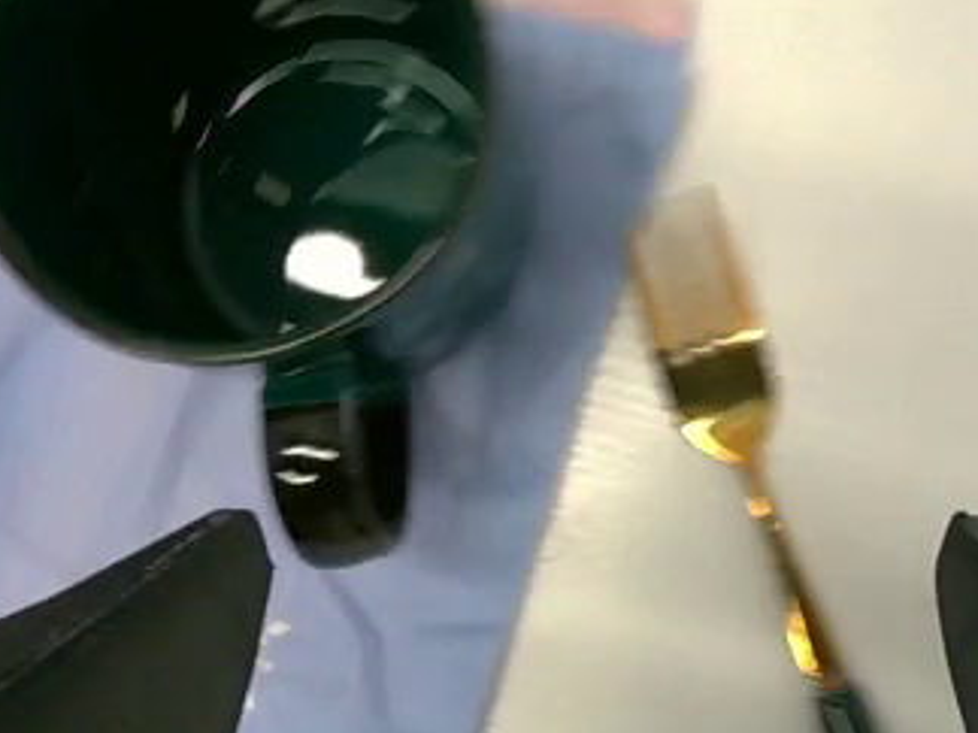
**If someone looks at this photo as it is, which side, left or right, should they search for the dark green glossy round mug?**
left

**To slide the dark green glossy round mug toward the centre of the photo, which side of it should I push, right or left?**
left

